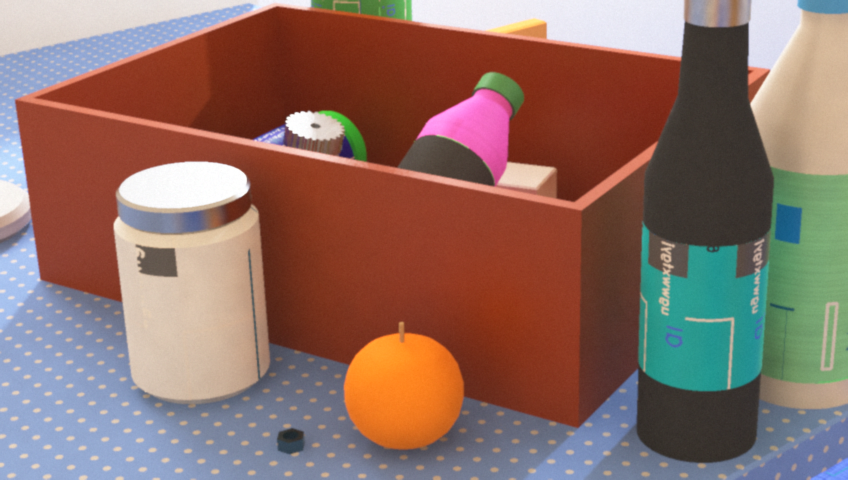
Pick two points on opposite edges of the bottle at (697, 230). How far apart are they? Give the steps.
Real size ≈ 5.9 cm
Edge pixels: (642, 228), (770, 233)
Apparent size = sqrt((770 - 642)^2 + (233 - 228)^2) = 128 px
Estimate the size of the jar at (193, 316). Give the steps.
Real size ≈ 12.9 cm
Edge pixels: (181, 163), (201, 403)
Apparent size = sqrt((201 - 181)^2 + (403 - 163)^2) = 241 px
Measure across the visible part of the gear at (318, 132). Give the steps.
Real size ≈ 3.9 cm
Edge pixels: (285, 126), (343, 137)
Apparent size = sqrt((343 - 285)^2 + (137 - 126)^2) = 59 px
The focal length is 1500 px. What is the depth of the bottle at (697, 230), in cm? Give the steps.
Distance = focal length * real size / apparent size = 1500 * 5.9 / 128 = 69.1 cm
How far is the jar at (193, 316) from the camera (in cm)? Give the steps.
Distance = focal length * real size / apparent size = 1500 * 12.9 / 241 = 80.3 cm
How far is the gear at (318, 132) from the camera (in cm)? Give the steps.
Distance = focal length * real size / apparent size = 1500 * 3.9 / 59 = 99.2 cm
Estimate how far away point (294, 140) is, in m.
0.978
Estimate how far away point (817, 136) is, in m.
0.717
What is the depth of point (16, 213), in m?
1.015
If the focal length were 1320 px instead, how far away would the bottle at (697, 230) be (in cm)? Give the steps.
Distance = focal length * real size / apparent size = 1320 * 5.9 / 128 = 60.8 cm
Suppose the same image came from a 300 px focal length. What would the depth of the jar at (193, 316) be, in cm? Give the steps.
Distance = focal length * real size / apparent size = 300 * 12.9 / 241 = 16.1 cm
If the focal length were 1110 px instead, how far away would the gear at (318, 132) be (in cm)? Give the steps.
Distance = focal length * real size / apparent size = 1110 * 3.9 / 59 = 73.4 cm
